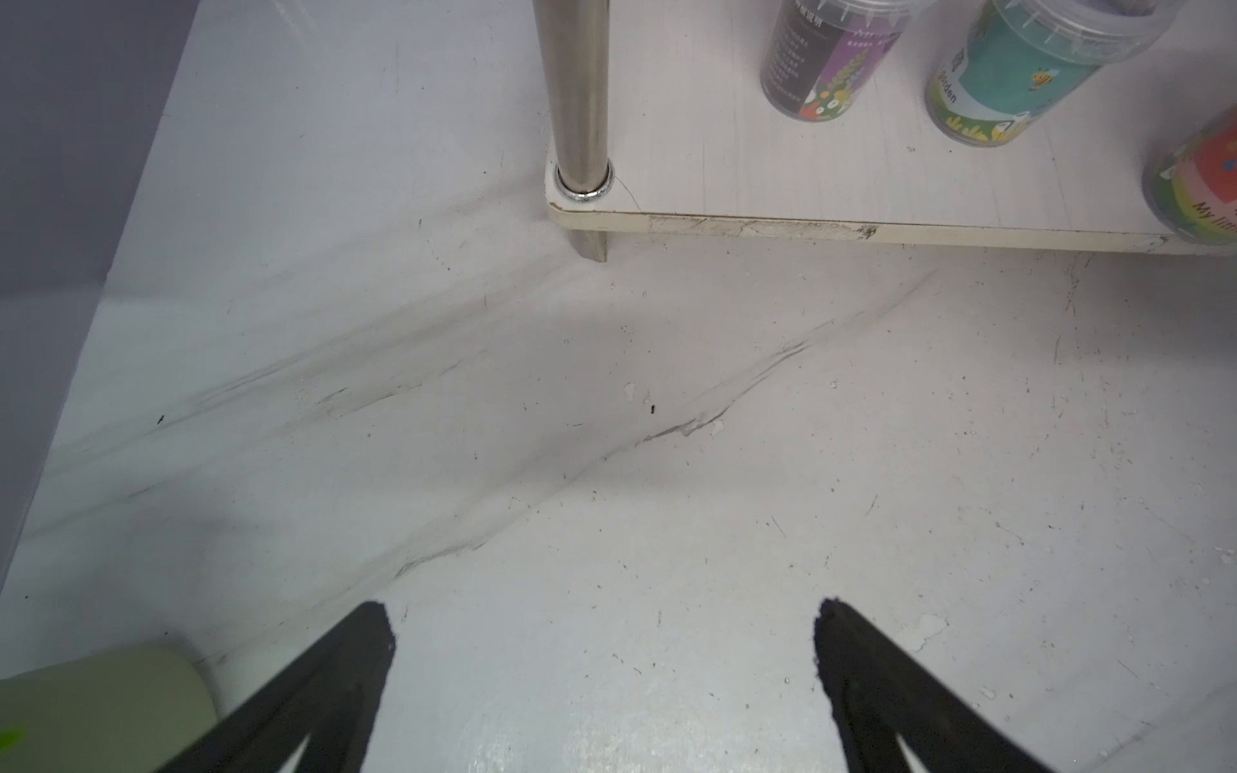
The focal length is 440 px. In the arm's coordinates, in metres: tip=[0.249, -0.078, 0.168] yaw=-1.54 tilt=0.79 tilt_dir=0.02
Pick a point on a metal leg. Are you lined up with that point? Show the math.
Metal leg: at (573, 95)
Spot straight below the gripper: (607, 571)
Error right in the image ≈ -0.013 m
Error up in the image ≈ 0.168 m
Image right, in the arm's axes = (cos(yaw), sin(yaw)) = (cos(-1.54), sin(-1.54)) = (0.031, -1.000)
Image up, in the arm's axes = (-sin(yaw), cos(yaw)) = (1.000, 0.031)
Move = error right × image right + error up × image up = -0.013 × (0.031, -1.000) + 0.168 × (1.000, 0.031) = (0.168, 0.018) m
Target = tip + move = (0.249, -0.078) + (0.168, 0.018) = (0.417, -0.060) m
Length of the move = √(0.168² + 0.018²) = 0.169 m
Lined up (within 0.02 m)? 0.169 ≥ 0.02, so no
